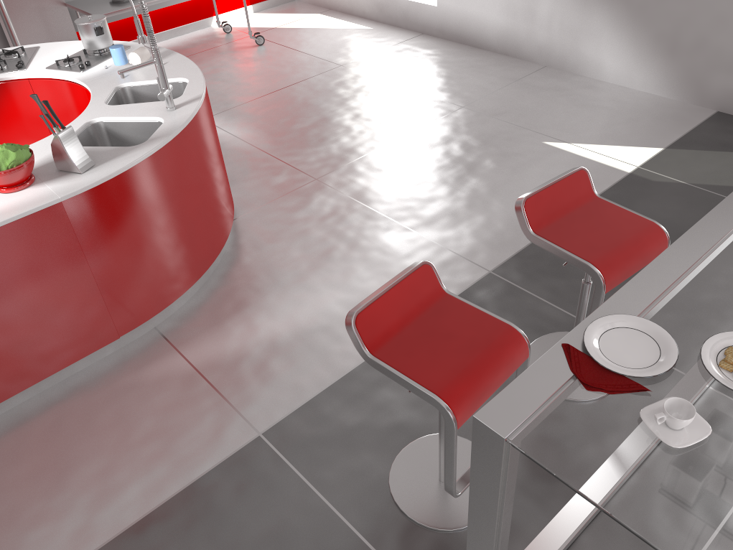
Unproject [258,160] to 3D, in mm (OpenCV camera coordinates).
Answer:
(-779, -829, 4608)

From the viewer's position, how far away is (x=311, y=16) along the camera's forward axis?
730 centimetres

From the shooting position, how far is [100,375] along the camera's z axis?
301 cm

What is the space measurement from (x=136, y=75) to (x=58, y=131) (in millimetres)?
1102

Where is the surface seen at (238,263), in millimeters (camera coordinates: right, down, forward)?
(-729, -63, 3630)

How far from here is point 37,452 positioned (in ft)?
8.78

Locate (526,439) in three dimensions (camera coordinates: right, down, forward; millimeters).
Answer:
(342, 351, 1361)

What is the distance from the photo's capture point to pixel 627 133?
4.53 meters

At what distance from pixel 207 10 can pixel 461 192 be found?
4643mm

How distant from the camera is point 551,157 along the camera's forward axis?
4.33 meters

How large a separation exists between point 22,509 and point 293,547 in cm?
109

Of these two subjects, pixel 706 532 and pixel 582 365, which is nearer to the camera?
pixel 706 532

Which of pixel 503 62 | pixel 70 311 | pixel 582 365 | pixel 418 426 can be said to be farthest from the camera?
pixel 503 62

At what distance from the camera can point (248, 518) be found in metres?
2.37

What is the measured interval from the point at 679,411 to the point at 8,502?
96.0 inches

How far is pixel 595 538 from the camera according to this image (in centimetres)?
221

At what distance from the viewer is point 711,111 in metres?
4.70

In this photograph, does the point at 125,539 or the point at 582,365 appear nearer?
the point at 582,365

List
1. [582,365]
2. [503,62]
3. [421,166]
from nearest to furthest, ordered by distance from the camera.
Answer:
[582,365], [421,166], [503,62]

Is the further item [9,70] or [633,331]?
[9,70]

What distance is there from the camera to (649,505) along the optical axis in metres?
1.22

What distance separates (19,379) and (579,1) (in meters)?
4.77

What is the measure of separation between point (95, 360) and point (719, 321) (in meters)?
2.67
